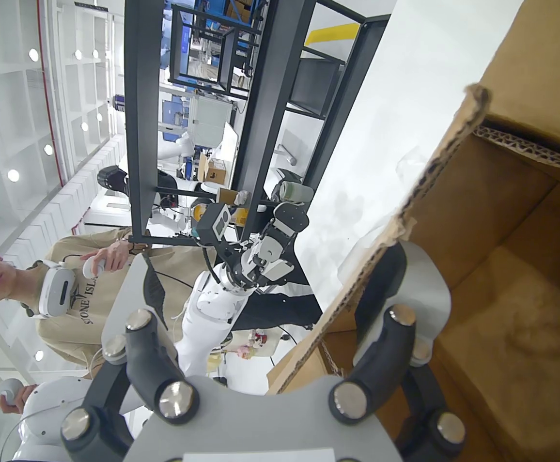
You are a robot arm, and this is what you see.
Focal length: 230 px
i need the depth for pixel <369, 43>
The distance between the lens and pixel <369, 43> is 78.7 cm.

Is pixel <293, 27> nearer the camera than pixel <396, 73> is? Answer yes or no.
No.

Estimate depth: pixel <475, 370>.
Pixel <475, 370> is at a depth of 24.1 cm.

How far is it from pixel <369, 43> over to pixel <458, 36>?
Going straight from pixel <369, 43> to pixel <458, 36> covers 65.5 cm.

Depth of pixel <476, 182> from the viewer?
The camera is separated from pixel <476, 182> by 16.7 cm.

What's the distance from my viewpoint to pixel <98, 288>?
Pixel <98, 288> lies at roughly 74.9 cm from the camera.

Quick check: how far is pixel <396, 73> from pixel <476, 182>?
Pixel <476, 182> lies at a distance from pixel <396, 73> of about 31.2 cm.

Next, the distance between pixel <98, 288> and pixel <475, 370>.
A string stretched from pixel <98, 288> to pixel <475, 370> would measure 95.2 cm.

